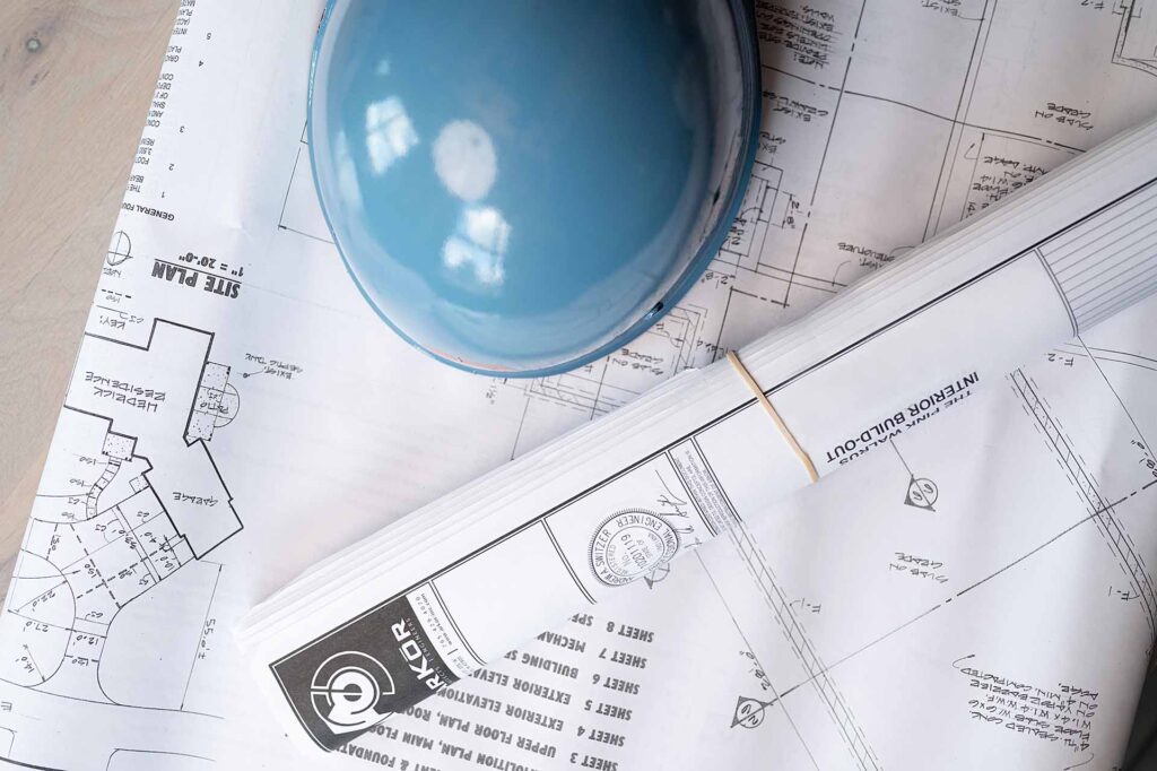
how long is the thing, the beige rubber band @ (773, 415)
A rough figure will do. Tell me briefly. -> The estimate for the length of the beige rubber band @ (773, 415) is 3 inches.
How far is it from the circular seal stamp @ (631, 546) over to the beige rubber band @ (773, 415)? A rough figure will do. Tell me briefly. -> Straight-line distance, the circular seal stamp @ (631, 546) to the beige rubber band @ (773, 415): 3 inches.
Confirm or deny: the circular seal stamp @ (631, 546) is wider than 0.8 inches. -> Yes
